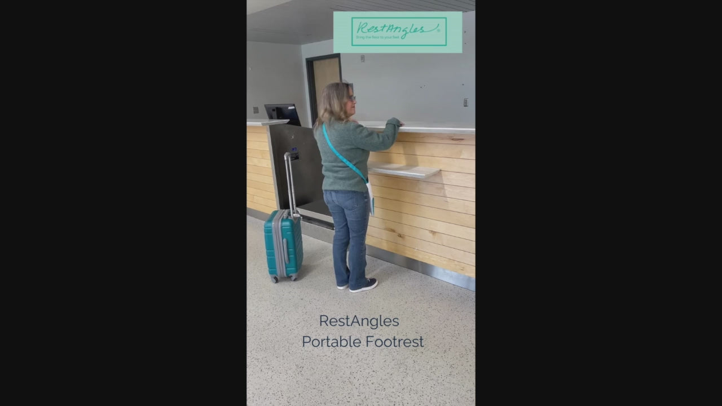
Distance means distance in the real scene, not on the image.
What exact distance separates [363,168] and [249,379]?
1.22m

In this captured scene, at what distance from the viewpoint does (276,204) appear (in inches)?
153

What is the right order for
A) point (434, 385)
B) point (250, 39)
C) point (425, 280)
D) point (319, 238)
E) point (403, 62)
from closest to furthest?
1. point (434, 385)
2. point (425, 280)
3. point (319, 238)
4. point (403, 62)
5. point (250, 39)

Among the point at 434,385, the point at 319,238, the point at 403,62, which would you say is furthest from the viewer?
the point at 403,62

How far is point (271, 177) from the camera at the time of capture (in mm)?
3811

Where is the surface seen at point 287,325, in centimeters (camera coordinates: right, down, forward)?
(-39, 64, 223)

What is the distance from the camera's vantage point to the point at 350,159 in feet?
7.63

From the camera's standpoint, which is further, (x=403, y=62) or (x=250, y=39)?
(x=250, y=39)

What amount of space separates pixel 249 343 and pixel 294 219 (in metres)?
0.94

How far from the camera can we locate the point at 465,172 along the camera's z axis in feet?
7.64

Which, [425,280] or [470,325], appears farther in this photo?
[425,280]

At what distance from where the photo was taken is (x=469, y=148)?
2273 millimetres

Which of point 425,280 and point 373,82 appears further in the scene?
point 373,82

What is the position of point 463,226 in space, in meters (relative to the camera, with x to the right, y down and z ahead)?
(0.59, 0.14, 2.44)

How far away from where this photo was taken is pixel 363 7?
16.2 ft

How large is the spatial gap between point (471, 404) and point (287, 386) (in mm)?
744

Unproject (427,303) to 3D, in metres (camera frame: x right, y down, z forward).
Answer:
(0.39, 0.58, 2.44)

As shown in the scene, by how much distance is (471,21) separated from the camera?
4527mm

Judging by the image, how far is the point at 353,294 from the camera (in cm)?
259

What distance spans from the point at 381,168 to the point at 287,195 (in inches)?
57.0

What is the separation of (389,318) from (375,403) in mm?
647

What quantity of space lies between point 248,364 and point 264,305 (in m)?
0.58

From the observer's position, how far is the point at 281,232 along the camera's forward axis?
8.97 feet
